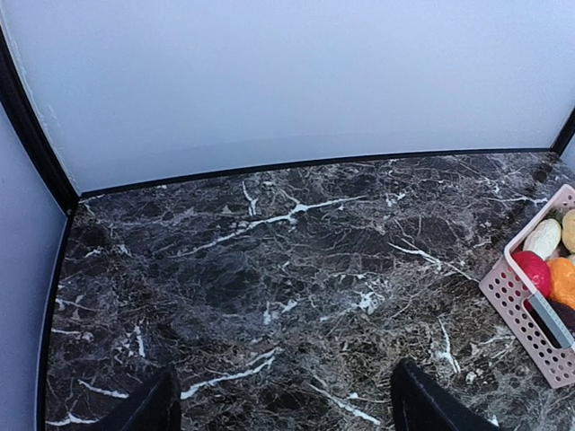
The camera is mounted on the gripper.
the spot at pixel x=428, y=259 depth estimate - 0.38 m
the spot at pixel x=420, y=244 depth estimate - 0.40 m
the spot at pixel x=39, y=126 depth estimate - 0.36 m
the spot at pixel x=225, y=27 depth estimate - 0.34 m
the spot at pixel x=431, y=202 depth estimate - 0.45 m
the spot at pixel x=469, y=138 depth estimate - 0.55 m
